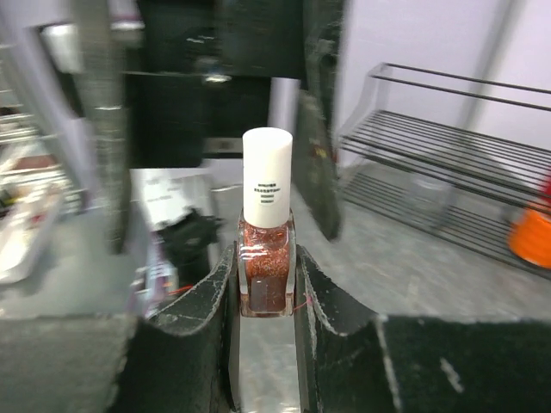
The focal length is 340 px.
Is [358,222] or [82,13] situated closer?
[82,13]

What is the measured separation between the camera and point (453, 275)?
584 mm

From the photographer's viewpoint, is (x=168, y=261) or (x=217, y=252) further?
(x=217, y=252)

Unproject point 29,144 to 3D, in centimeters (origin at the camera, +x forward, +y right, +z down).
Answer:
(100.3, -73.6, -19.0)

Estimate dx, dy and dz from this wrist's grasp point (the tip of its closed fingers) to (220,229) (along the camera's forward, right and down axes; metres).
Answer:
(0.555, -0.109, 0.025)

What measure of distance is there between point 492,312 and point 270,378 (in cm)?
36.3

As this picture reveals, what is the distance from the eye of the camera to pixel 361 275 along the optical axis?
59.7cm

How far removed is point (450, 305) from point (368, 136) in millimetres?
474

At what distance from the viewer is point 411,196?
2.182 ft

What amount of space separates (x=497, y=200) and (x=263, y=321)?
0.562 m

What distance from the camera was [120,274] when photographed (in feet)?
2.063

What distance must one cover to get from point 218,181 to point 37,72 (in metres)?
0.433

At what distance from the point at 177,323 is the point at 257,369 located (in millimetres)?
462

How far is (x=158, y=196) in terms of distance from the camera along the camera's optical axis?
500 millimetres

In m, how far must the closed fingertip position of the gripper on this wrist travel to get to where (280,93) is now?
0.088

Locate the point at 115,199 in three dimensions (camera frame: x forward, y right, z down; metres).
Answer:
(0.122, -0.058, -0.003)

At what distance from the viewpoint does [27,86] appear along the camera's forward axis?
2.016ft

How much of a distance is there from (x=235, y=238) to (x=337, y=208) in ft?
1.835

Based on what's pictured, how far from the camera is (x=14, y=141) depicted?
1.024 metres

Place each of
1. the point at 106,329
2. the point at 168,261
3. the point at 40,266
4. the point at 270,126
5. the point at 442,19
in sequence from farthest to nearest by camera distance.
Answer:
the point at 442,19
the point at 40,266
the point at 168,261
the point at 270,126
the point at 106,329

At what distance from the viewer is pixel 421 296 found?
0.559 meters

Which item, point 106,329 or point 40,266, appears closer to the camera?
point 106,329

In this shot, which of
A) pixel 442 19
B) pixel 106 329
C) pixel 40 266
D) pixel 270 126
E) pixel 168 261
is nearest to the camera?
pixel 106 329

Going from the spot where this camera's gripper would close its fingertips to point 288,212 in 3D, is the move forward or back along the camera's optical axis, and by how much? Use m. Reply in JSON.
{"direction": "back", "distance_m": 0.033}

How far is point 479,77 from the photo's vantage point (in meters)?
0.828

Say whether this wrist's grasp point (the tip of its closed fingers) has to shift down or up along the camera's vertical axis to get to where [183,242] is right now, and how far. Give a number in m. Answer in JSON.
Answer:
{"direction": "down", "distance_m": 0.032}

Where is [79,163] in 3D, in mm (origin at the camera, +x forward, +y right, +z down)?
(751, -437, -99)
